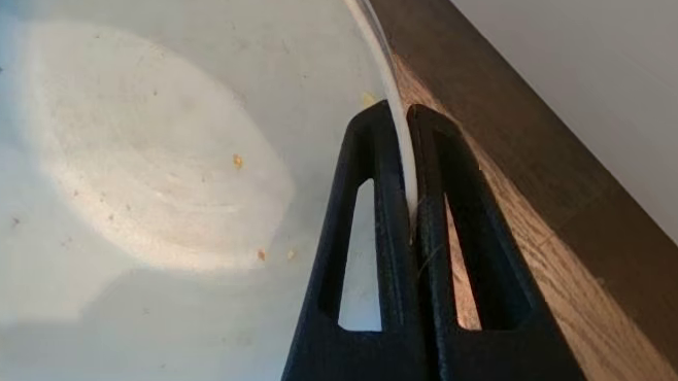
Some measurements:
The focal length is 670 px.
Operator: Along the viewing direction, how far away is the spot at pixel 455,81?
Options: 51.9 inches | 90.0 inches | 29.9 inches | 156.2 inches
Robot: 29.9 inches
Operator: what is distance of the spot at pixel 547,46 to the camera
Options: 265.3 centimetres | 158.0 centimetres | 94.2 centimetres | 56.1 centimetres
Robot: 56.1 centimetres
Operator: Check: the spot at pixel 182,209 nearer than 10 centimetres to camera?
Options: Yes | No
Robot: No
